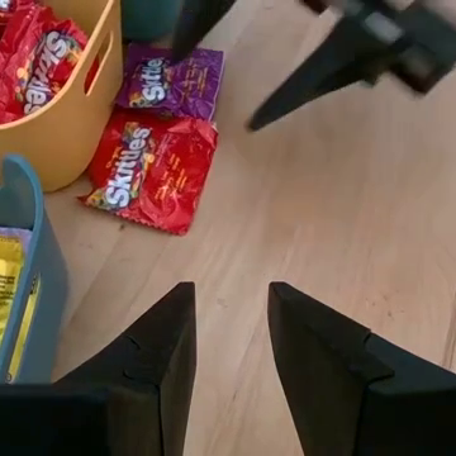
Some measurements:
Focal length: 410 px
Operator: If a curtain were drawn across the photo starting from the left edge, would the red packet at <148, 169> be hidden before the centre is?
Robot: Yes.
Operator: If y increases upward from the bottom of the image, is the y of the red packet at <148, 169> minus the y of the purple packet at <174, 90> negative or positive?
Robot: Negative.
